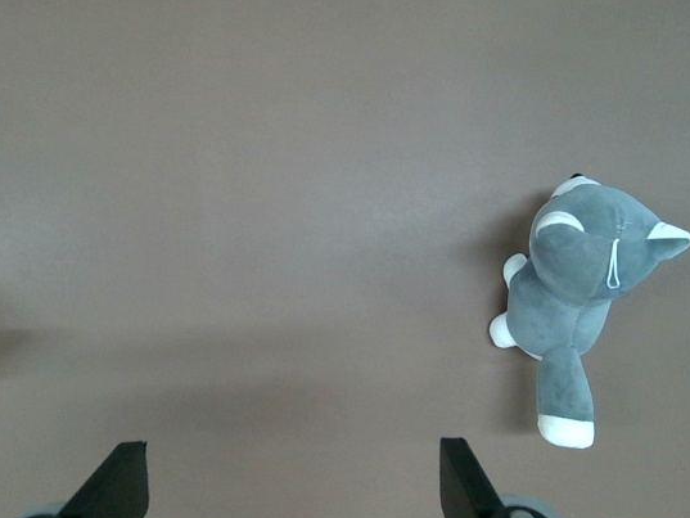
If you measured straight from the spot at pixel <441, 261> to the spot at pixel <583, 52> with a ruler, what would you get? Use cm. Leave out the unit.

30.2

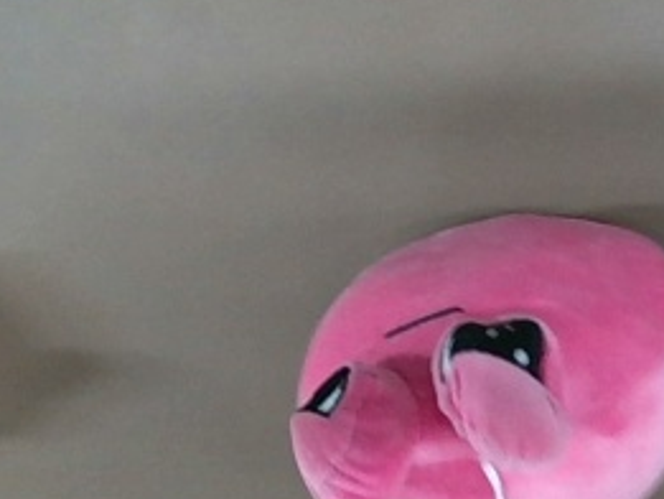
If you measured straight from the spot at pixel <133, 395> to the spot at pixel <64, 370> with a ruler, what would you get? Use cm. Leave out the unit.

4.8

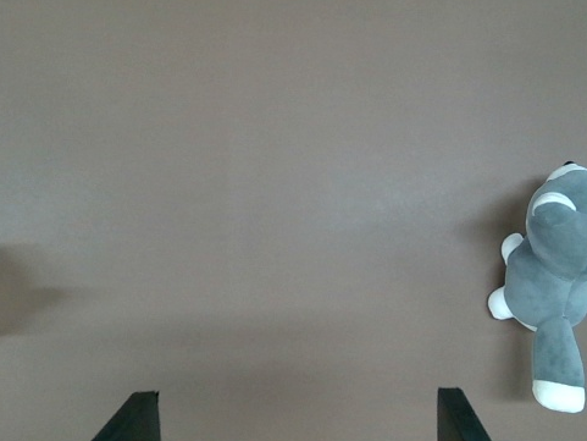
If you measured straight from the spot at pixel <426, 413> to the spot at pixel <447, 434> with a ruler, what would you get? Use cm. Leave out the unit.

51.2

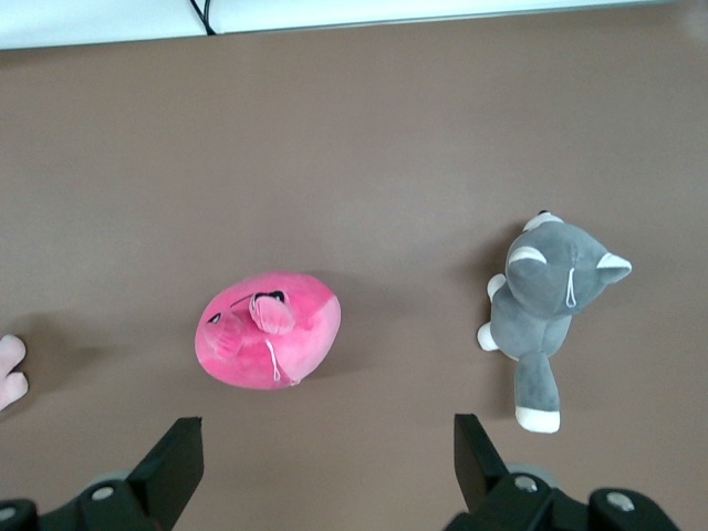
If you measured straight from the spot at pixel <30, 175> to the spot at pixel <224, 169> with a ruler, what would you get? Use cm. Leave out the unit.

28.5

